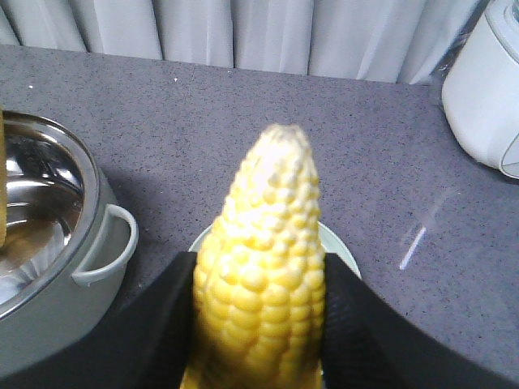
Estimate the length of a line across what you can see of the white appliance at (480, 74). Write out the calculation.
Physical size ≈ 19.1 cm
Opposite edges: (480, 19), (480, 161)
Size in pixels = 161 − 19 = 142 px
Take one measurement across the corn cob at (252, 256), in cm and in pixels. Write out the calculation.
Physical size ≈ 3.4 cm
Opposite edges: (197, 255), (325, 259)
Size in pixels = √((325 − 197)² + (259 − 255)²) = 128 px
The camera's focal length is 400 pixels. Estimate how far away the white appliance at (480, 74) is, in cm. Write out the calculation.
Distance from the camera = focal length × physical size ÷ size in pixels = 400 × 19.1 ÷ 142 = 53.8 cm
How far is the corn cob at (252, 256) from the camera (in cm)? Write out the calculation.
Distance from the camera = focal length × physical size ÷ size in pixels = 400 × 3.4 ÷ 128 = 10.6 cm
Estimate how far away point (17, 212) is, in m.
0.465
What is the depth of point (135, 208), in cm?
51.0
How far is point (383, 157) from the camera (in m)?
0.583
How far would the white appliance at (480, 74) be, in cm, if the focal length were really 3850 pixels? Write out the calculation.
Distance from the camera = focal length × physical size ÷ size in pixels = 3850 × 19.1 ÷ 142 = 517.9 cm
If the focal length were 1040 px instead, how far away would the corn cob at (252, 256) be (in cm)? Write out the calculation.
Distance from the camera = focal length × physical size ÷ size in pixels = 1040 × 3.4 ÷ 128 = 27.6 cm
